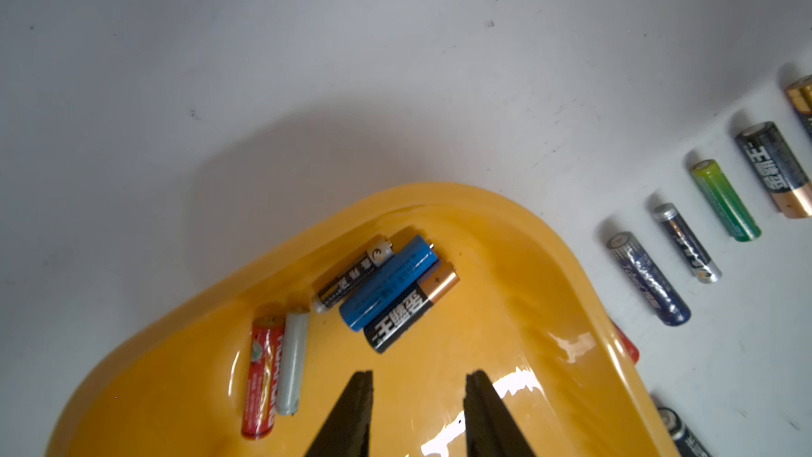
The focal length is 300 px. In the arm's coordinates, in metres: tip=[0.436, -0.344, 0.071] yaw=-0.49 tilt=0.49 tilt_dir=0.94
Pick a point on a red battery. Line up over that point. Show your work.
Red battery: at (268, 328)
Where the gripper would land: (414, 324)
Offset right in the picture ≈ -0.065 m
Offset up in the picture ≈ 0.004 m
Picture right, in the arm's axes = (cos(yaw), sin(yaw)) = (cos(-0.49), sin(-0.49)) = (0.882, -0.471)
Picture up, in the arm's axes = (-sin(yaw), cos(yaw)) = (0.471, 0.882)
Move = offset right * picture right + offset up * picture up = -0.065 * (0.882, -0.471) + 0.004 * (0.471, 0.882) = (-0.055, 0.034) m
Goal = tip + move = (0.436, -0.344) + (-0.055, 0.034) = (0.381, -0.310) m
Distance to move = sqrt((-0.055)^2 + 0.034^2) = 0.065 m
Lined up before moving (within 0.02 m)? 0.065 >= 0.02, so no
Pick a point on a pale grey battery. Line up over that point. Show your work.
Pale grey battery: at (295, 342)
Where the gripper would land: (414, 324)
Offset right in the picture ≈ -0.054 m
Offset up in the picture ≈ -0.003 m
Picture right, in the arm's axes = (cos(yaw), sin(yaw)) = (cos(-0.49), sin(-0.49)) = (0.882, -0.471)
Picture up, in the arm's axes = (-sin(yaw), cos(yaw)) = (0.471, 0.882)
Move = offset right * picture right + offset up * picture up = -0.054 * (0.882, -0.471) + (-0.003) * (0.471, 0.882) = (-0.049, 0.023) m
Goal = tip + move = (0.436, -0.344) + (-0.049, 0.023) = (0.387, -0.321) m
Distance to move = sqrt((-0.049)^2 + 0.023^2) = 0.054 m
Lined up before moving (within 0.02 m)? 0.054 >= 0.02, so no
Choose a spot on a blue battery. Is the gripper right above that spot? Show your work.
Blue battery: at (408, 265)
Where the gripper would land: (414, 324)
Offset right in the picture ≈ -0.003 m
Offset up in the picture ≈ 0.029 m
Picture right, in the arm's axes = (cos(yaw), sin(yaw)) = (cos(-0.49), sin(-0.49)) = (0.882, -0.471)
Picture up, in the arm's axes = (-sin(yaw), cos(yaw)) = (0.471, 0.882)
Move = offset right * picture right + offset up * picture up = -0.003 * (0.882, -0.471) + 0.029 * (0.471, 0.882) = (0.011, 0.027) m
Goal = tip + move = (0.436, -0.344) + (0.011, 0.027) = (0.447, -0.317) m
Distance to move = sqrt(0.011^2 + 0.027^2) = 0.029 m
Lined up (within 0.02 m)? 0.029 >= 0.02, so no
